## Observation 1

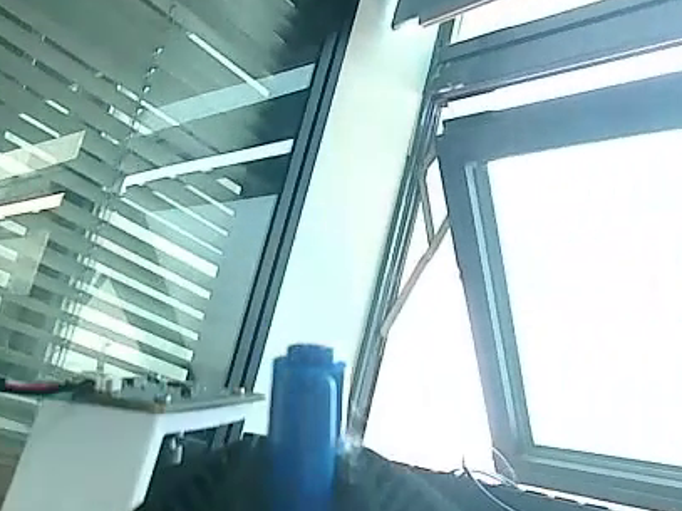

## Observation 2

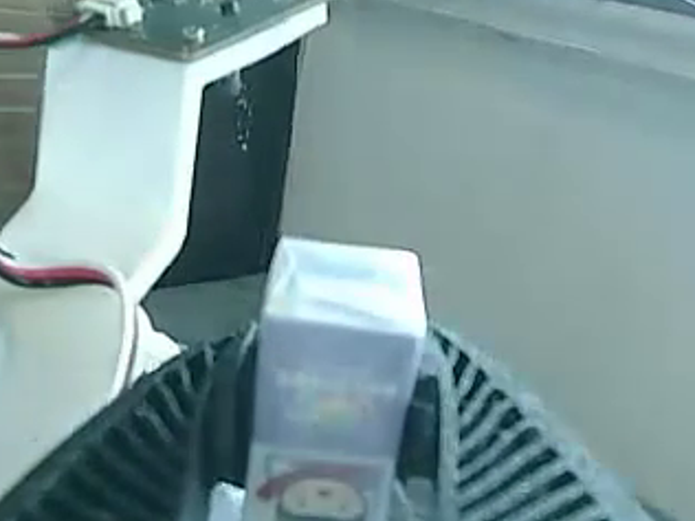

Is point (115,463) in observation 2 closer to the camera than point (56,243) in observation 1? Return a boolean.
true

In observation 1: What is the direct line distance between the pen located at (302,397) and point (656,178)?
86.9cm

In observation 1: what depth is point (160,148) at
80.6cm

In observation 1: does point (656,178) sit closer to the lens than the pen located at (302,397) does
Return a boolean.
false

